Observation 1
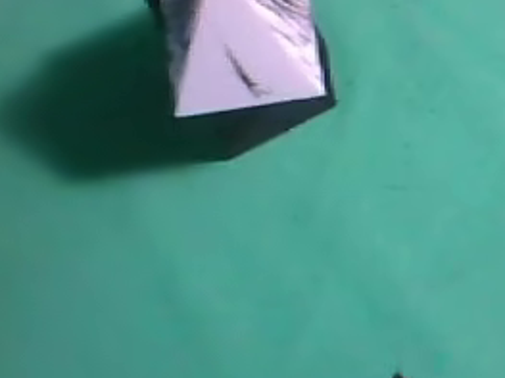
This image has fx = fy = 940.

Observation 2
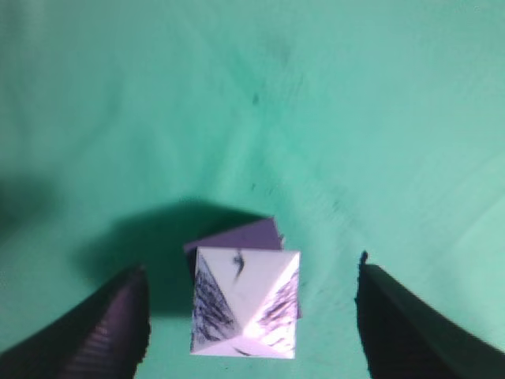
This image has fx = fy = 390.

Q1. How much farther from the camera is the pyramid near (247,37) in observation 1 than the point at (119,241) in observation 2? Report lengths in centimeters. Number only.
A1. 5.4

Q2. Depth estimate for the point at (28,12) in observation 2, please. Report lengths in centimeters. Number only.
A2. 32.0

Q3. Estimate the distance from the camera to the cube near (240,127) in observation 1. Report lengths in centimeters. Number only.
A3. 42.0

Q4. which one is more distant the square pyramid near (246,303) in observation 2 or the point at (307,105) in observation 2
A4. point at (307,105) in observation 2

